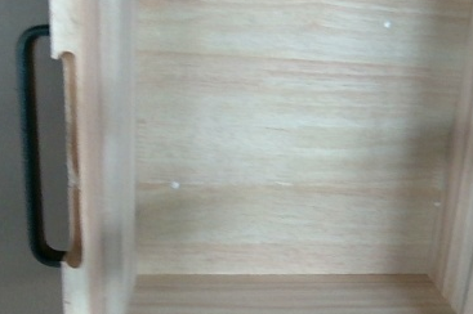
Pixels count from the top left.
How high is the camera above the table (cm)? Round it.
60 cm.
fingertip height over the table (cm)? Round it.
46 cm.
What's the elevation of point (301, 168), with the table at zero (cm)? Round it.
21 cm.
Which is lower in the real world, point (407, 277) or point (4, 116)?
Point (4, 116).
